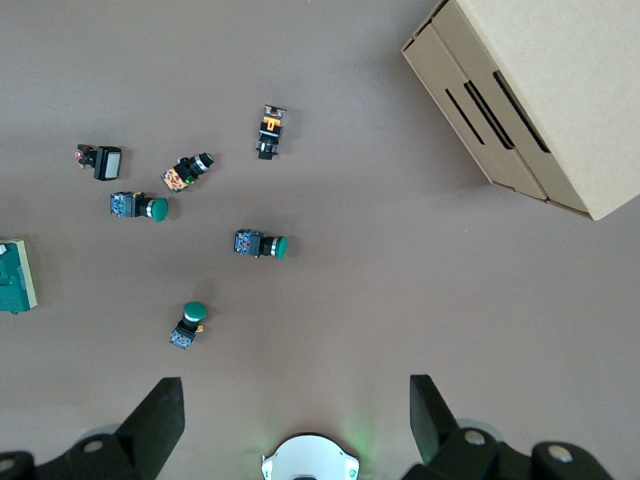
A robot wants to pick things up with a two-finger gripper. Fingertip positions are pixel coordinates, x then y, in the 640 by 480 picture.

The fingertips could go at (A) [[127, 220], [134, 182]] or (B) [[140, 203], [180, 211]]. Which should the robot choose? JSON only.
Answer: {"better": "A", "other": "finger_hits_object"}

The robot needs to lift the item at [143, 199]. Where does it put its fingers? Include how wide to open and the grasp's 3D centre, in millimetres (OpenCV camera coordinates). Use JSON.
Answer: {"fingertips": [[141, 220], [143, 186]], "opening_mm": 56, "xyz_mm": [-286, -60, 614]}

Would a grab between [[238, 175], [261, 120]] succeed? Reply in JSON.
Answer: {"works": false, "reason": "finger_hits_object"}

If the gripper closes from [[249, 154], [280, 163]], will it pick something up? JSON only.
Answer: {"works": false, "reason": "slips"}

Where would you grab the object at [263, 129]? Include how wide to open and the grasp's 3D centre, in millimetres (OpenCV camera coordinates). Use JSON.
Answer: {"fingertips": [[255, 129], [287, 139]], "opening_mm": 50, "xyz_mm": [-76, -160, 576]}

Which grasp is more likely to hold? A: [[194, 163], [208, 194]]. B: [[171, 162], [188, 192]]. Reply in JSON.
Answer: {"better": "B", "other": "finger_hits_object"}

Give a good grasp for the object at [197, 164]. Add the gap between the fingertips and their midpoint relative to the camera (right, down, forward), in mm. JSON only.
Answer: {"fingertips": [[177, 153], [202, 183]], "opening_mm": 58, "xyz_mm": [-204, -112, 597]}

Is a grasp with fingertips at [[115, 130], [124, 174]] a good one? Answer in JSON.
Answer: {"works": false, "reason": "slips"}

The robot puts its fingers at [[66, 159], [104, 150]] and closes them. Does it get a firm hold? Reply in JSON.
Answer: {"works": false, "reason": "finger_hits_object"}

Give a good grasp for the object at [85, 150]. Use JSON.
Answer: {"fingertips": [[101, 138], [101, 183]]}

